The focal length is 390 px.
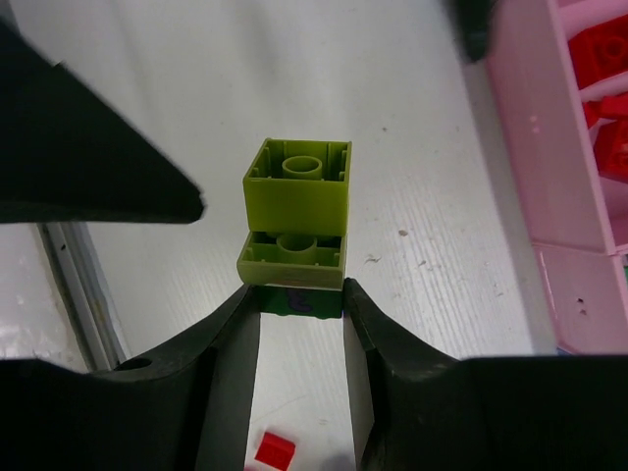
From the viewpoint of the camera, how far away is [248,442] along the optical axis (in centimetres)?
27.4

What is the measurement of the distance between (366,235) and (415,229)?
0.033 meters

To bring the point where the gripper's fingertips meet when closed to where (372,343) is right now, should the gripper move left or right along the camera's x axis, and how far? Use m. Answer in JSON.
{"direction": "right", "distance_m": 0.017}

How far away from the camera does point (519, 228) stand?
26.1 cm

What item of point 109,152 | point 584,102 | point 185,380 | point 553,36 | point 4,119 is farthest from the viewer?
point 584,102

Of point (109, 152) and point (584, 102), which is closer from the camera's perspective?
point (109, 152)

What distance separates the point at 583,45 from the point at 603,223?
119 millimetres

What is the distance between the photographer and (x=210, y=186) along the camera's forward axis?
0.865 ft

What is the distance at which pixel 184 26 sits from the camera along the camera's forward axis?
257 mm

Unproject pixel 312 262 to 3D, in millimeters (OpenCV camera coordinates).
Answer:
(-1, 8, 122)

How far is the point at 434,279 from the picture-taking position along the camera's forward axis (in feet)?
0.868

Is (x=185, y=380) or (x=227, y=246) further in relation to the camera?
(x=227, y=246)

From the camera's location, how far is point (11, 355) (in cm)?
26.9

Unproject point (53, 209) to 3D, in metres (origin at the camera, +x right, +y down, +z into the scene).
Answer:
(-0.061, -0.007, 0.088)

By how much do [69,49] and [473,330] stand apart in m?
0.336

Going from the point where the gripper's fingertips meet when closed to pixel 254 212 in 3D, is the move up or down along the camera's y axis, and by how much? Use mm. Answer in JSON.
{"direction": "up", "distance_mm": 27}

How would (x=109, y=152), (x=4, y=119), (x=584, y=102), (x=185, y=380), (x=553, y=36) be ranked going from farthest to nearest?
(x=584, y=102) → (x=553, y=36) → (x=109, y=152) → (x=4, y=119) → (x=185, y=380)

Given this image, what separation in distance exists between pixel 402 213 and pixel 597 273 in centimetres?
11.3

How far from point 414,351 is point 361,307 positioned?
0.032m

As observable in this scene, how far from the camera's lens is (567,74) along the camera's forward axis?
18.1 centimetres

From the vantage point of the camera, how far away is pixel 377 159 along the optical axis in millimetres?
260

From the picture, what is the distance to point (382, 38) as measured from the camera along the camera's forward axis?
0.255m

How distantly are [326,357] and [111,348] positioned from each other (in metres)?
0.152

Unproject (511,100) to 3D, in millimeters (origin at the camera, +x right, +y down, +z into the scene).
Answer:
(120, -84, 235)

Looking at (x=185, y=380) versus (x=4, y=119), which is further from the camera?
(x=4, y=119)

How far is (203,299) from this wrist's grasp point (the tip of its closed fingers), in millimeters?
142

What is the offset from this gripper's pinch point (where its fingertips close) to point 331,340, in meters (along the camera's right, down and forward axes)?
(0.016, 0.051, 0.119)
